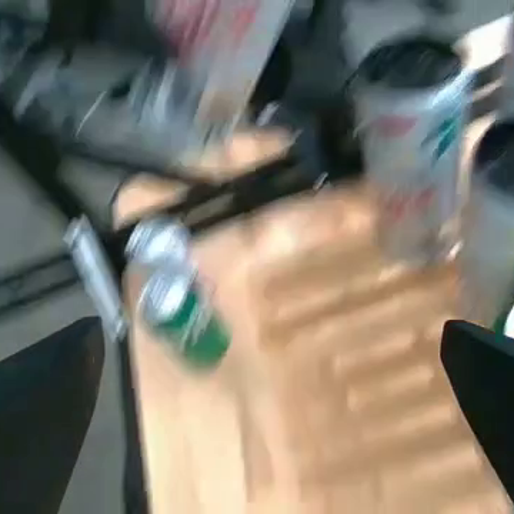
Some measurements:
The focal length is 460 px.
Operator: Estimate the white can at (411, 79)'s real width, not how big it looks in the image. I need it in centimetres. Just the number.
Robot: 5
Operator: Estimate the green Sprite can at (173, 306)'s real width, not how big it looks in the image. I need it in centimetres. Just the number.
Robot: 6
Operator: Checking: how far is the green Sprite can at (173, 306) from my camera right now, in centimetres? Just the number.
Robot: 46
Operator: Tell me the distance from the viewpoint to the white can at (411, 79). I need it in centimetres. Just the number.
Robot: 24
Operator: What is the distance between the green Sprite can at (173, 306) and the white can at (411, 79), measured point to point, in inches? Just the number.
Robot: 12
